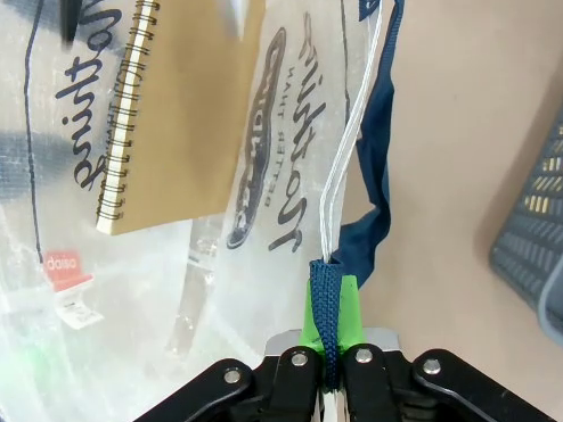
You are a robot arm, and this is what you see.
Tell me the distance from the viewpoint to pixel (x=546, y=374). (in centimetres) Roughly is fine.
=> Its depth is about 32 centimetres.
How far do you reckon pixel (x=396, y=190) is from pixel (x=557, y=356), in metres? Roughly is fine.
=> It comes to 0.23 metres.
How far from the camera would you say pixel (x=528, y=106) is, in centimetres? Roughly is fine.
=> Pixel (x=528, y=106) sits about 32 centimetres away.
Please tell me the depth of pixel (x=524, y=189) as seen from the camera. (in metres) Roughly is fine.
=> Looks like 0.32 metres.
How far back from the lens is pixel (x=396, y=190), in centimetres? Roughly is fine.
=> Pixel (x=396, y=190) sits about 34 centimetres away.
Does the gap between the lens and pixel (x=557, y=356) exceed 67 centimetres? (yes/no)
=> no
